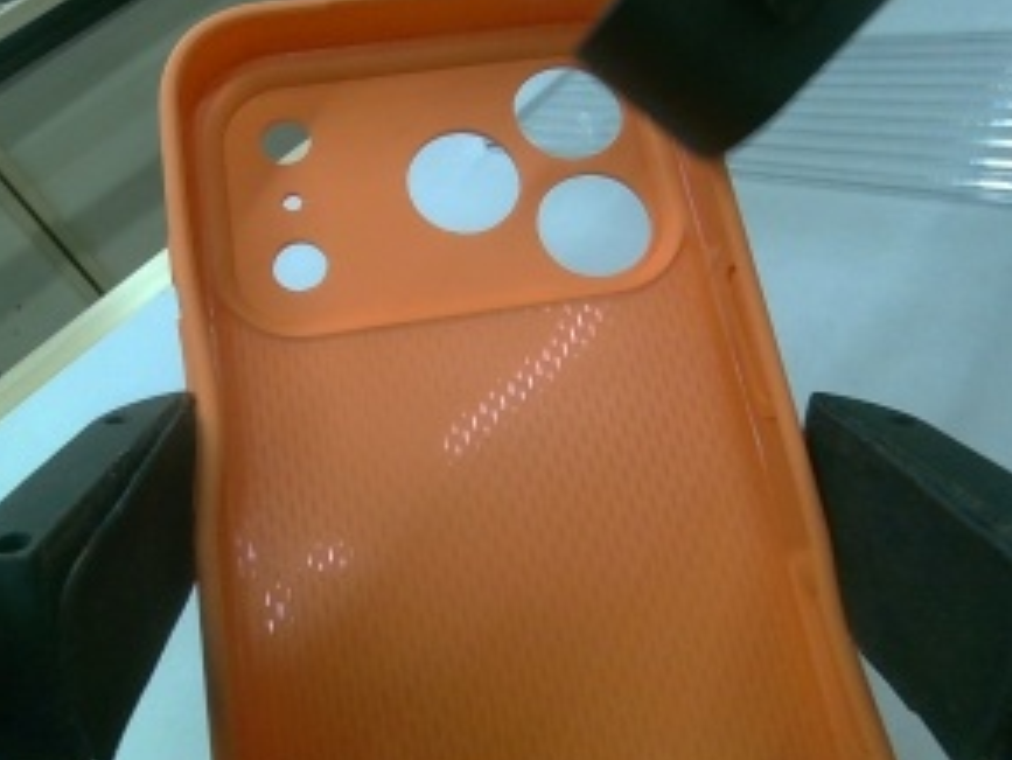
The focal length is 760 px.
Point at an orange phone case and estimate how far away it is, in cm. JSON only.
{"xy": [506, 495], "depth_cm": 9.1}
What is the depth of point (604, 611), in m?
0.088
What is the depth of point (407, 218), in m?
0.101
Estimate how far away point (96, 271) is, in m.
1.462
